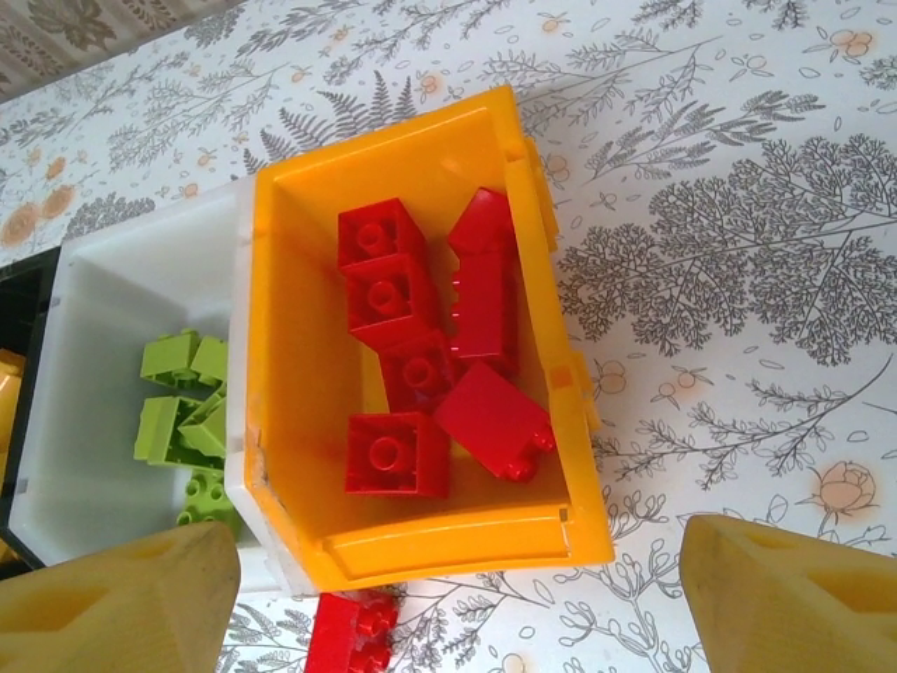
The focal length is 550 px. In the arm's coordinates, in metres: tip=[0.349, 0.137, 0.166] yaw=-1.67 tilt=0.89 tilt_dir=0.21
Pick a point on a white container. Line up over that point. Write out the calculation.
White container: at (105, 300)
Where the gripper would land: (566, 551)
Error right in the picture ≈ -0.221 m
Error up in the picture ≈ 0.124 m
Picture right, in the arm's axes = (cos(yaw), sin(yaw)) = (cos(-1.67), sin(-1.67)) = (-0.099, -0.995)
Picture up, in the arm's axes = (-sin(yaw), cos(yaw)) = (0.995, -0.099)
Move = error right × picture right + error up × picture up = -0.221 × (-0.099, -0.995) + 0.124 × (0.995, -0.099) = (0.145, 0.208) m
Target = tip + move = (0.349, 0.137) + (0.145, 0.208) = (0.494, 0.345) m
Length of the move = √(0.145² + 0.208²) = 0.254 m
Already lined up (within 0.02 m)? 0.254 ≥ 0.02, so no
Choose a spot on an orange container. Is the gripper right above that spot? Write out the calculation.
Orange container: at (302, 422)
Where the gripper would land: (566, 551)
Error right in the picture ≈ -0.098 m
Error up in the picture ≈ 0.049 m
Picture right, in the arm's axes = (cos(yaw), sin(yaw)) = (cos(-1.67), sin(-1.67)) = (-0.099, -0.995)
Picture up, in the arm's axes = (-sin(yaw), cos(yaw)) = (0.995, -0.099)
Move = error right × picture right + error up × picture up = -0.098 × (-0.099, -0.995) + 0.049 × (0.995, -0.099) = (0.058, 0.093) m
Target = tip + move = (0.349, 0.137) + (0.058, 0.093) = (0.407, 0.230) m
Length of the move = √(0.058² + 0.093²) = 0.110 m
Lined up (within 0.02 m)? 0.110 ≥ 0.02, so no
